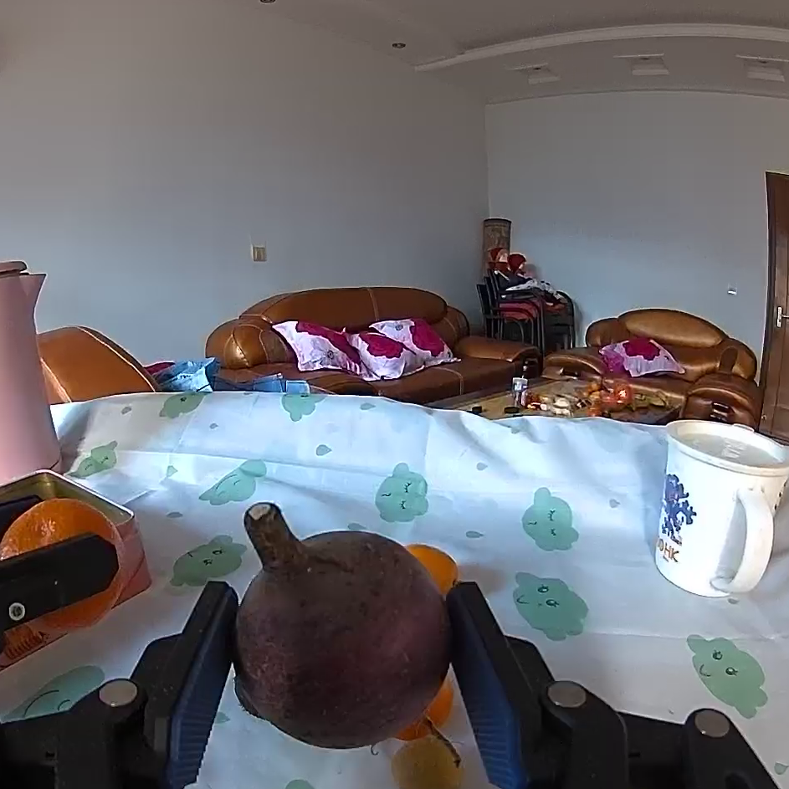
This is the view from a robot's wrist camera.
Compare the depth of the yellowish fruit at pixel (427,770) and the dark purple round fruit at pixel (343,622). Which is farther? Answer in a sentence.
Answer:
That's the yellowish fruit.
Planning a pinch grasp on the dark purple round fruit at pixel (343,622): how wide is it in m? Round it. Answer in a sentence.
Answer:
I'd say 0.04m.
